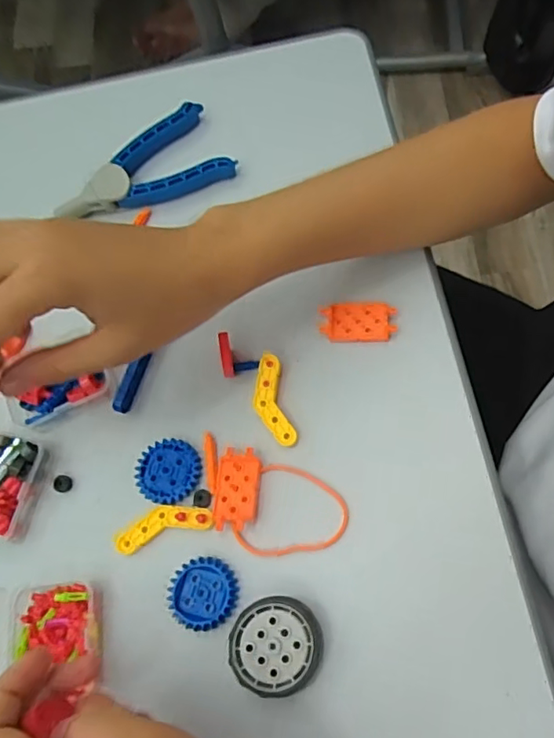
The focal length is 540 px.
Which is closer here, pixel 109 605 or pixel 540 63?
pixel 109 605

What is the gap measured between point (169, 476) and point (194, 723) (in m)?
0.137

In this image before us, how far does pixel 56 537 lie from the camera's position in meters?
0.348

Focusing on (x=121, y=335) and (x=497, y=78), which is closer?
(x=121, y=335)

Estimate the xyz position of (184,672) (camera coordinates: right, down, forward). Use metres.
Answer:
(-0.051, 0.172, 0.304)

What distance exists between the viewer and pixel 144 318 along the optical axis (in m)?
0.281

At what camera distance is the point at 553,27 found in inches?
41.99

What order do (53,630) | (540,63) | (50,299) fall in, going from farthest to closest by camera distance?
(540,63) → (53,630) → (50,299)

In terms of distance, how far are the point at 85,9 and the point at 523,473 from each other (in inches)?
64.77

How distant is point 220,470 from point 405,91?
3.873ft

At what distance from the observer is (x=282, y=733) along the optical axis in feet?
0.923

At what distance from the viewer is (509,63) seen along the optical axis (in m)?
1.148

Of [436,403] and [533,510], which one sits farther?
[533,510]

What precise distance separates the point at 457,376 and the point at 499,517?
92 millimetres

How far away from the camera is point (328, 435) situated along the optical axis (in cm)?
33.9

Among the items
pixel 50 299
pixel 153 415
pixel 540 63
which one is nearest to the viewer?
pixel 50 299

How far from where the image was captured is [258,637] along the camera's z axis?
287 mm

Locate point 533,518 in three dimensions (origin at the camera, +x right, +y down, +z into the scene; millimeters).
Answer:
(192, 113, 377)

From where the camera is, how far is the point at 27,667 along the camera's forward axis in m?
0.257

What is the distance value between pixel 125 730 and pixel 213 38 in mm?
1150

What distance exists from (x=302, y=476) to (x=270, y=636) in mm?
91

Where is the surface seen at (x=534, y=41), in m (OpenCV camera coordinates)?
(0.529, -0.662, 1.095)

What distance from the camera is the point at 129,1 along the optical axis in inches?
55.89
